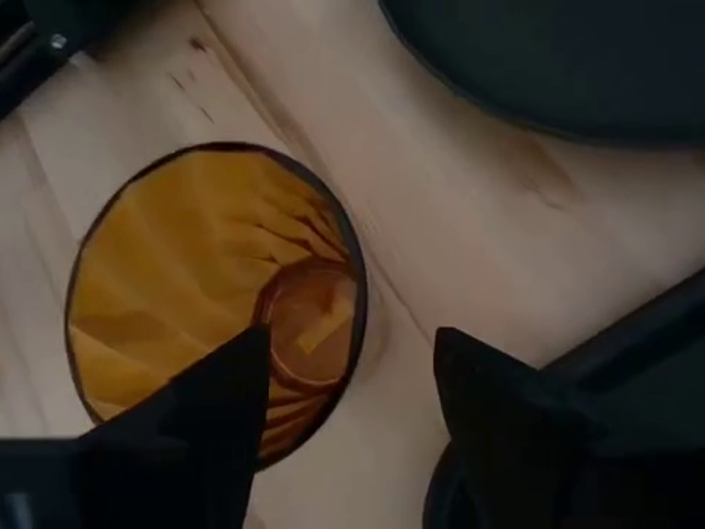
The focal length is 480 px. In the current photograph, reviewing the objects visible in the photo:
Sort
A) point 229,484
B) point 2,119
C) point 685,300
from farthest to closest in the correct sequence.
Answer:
point 2,119 → point 685,300 → point 229,484

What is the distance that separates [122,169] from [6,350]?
129 mm

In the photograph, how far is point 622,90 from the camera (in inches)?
8.20

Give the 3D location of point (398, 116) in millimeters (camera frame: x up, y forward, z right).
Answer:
(73, 237, 22)

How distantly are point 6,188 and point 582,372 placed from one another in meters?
0.340

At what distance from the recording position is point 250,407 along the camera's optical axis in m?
0.082

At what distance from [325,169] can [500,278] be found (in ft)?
0.325

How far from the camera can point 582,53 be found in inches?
8.47

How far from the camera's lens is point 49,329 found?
26.3 centimetres

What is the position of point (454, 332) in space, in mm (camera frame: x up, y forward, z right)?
(-15, 104, 22)

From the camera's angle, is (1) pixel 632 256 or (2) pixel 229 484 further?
(1) pixel 632 256

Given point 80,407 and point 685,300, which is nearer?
point 685,300

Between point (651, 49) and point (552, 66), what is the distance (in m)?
0.039

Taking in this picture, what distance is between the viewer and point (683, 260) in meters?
0.197

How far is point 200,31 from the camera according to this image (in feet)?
0.904

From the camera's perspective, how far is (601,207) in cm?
20.7

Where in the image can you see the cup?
[213, 294]

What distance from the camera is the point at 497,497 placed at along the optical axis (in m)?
0.082
